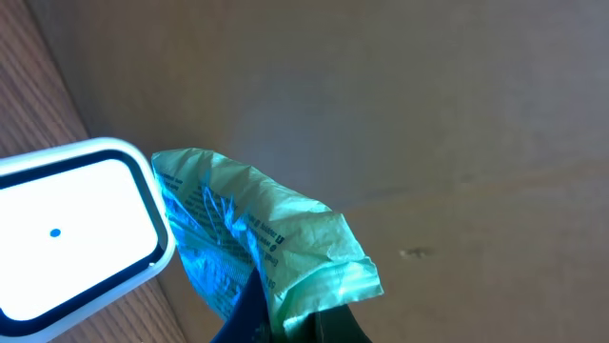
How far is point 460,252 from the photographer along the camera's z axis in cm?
19.2

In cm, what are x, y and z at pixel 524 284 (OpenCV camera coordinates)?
(13.4, 6.9, 18.3)

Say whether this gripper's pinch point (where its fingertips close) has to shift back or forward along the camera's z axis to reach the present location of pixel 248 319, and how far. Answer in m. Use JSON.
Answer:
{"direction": "back", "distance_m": 0.032}

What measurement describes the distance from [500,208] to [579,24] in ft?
0.322

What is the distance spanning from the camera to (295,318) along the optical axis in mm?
65

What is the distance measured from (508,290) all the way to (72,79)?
1.170ft

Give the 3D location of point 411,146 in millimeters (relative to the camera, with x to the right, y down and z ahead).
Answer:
(66, -14, 186)

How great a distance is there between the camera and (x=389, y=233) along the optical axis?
8.04 inches

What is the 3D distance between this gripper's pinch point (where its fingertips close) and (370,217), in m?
0.120

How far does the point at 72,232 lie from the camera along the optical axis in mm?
157

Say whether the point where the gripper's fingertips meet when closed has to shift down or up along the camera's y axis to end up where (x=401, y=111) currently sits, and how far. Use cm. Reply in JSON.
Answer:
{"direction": "up", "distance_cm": 6.9}

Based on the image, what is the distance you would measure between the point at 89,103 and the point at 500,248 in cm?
32.4

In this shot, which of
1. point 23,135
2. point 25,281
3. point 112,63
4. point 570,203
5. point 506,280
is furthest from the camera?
point 112,63

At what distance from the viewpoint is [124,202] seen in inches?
7.01

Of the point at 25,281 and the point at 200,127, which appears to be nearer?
the point at 25,281

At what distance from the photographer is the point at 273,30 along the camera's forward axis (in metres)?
0.197

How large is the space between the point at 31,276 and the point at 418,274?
0.702 feet

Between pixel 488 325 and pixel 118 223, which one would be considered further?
pixel 488 325

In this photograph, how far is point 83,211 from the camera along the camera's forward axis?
6.40 inches

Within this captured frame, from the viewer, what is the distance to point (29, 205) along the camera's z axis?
0.147 metres

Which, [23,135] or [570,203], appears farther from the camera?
[23,135]

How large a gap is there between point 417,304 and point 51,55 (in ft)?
1.104

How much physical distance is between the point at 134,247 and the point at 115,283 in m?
0.021

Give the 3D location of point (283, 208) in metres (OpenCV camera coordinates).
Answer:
(-0.005, 0.010, 0.085)

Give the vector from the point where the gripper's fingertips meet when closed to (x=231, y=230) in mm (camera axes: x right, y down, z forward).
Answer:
(-21, -16, 0)

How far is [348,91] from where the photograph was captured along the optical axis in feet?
0.626

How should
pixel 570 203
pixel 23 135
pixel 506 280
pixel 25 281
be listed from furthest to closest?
1. pixel 23 135
2. pixel 506 280
3. pixel 570 203
4. pixel 25 281
